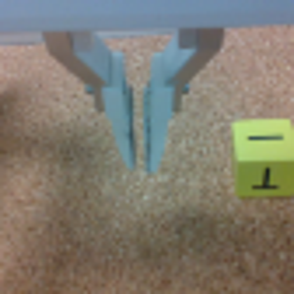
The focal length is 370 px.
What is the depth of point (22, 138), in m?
0.28
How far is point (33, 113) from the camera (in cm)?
30.2
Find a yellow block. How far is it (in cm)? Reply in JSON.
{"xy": [264, 159], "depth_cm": 20.0}
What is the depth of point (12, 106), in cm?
31.1
